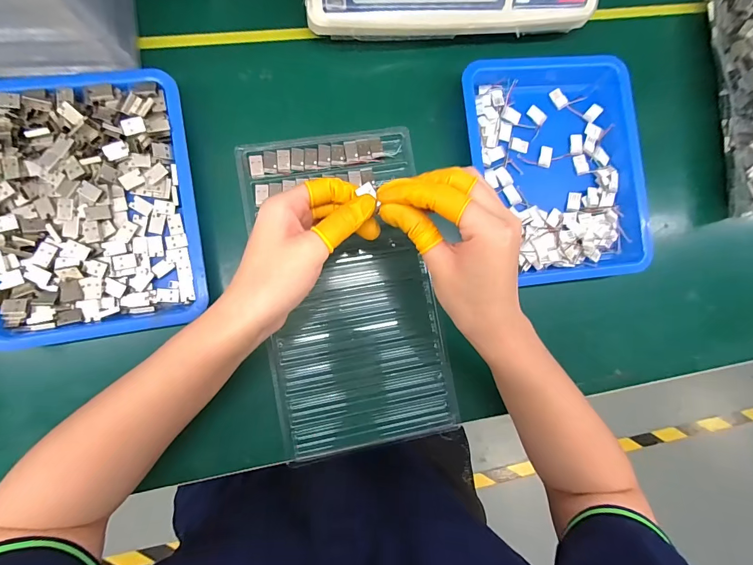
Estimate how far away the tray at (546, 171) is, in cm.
36.7
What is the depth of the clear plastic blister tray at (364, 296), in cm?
35.1
